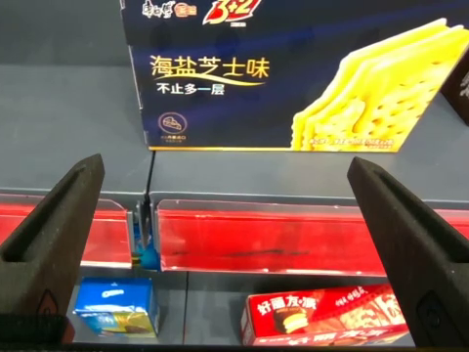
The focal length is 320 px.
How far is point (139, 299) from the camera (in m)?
0.407
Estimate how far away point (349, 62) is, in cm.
15.8
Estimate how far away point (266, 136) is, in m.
0.197
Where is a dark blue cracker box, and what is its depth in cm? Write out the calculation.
Pixel: (305, 73)
Edge pixels: (134, 76), (447, 76)
Apparent size = 447 − 134 = 313 px
True size ≈ 16.3 cm
Distance from the camera = focal length × true size / apparent size = 320 × 16.3 / 313 = 16.7 cm
